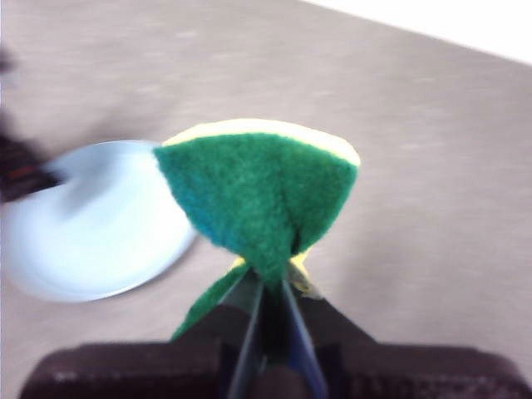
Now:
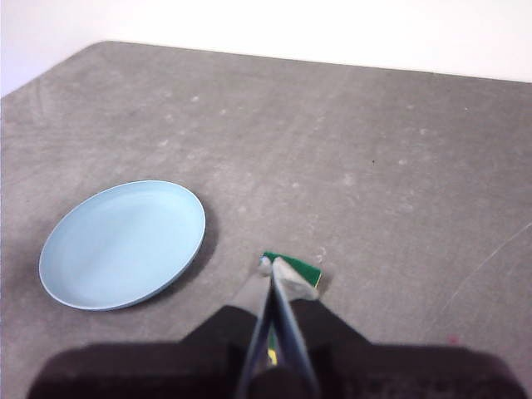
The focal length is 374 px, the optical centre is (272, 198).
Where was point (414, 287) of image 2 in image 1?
[412, 291]
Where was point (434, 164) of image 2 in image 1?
[443, 153]
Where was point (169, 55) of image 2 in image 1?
out of view
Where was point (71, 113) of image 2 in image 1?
[36, 35]
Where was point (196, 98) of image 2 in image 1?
[188, 34]
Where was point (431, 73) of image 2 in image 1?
[449, 41]
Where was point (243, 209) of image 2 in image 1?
hidden
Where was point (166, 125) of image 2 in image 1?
[152, 65]
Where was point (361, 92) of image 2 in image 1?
[373, 54]
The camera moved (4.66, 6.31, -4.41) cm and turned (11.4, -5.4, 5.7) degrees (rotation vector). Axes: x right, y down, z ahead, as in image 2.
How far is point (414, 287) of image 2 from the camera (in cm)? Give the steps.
Match in image 1: (412, 291)
Lens distortion: small
Without the rotation = (412, 291) rotated by (-11.4, 5.4, -5.7) degrees = (479, 363)
Parallax in y = 363 - 287 = 76 px
Pixels from centre = 363 - 198 = 165 px
Depth = (focal length · move down - pixels from centre · move ahead) / parallax = (374 · 6.31 - 165 · (-4.41)) / 76 = (2359.94 - (-727.65)) / 76 = 3087.59 / 76 = 40.6 cm
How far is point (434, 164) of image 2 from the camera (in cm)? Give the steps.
Match in image 1: (443, 153)
Lens distortion: small
Without the rotation = (443, 153) rotated by (-11.4, 5.4, -5.7) degrees = (484, 208)
Parallax in x = 484 - 434 = 50 px
Pixels from centre = 484 - 272 = 212 px
Depth = (focal length · move right - pixels from centre · move ahead) / parallax = (374 · 4.66 - 212 · (-4.41)) / 50 = (1742.84 - (-934.92)) / 50 = 2677.76 / 50 = 53.6 cm
